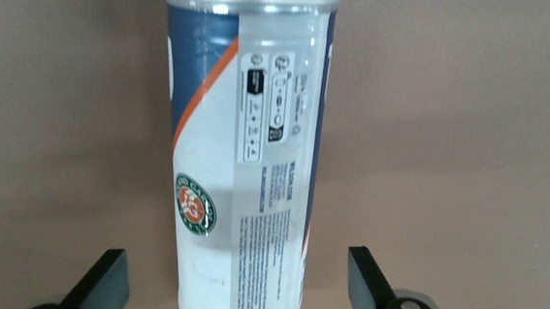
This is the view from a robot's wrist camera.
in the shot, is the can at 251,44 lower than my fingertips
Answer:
No.
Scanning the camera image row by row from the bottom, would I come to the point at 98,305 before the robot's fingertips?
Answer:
Yes.
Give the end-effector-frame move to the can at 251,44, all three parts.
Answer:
0.7 centimetres right, 8.9 centimetres up, 2.0 centimetres back.
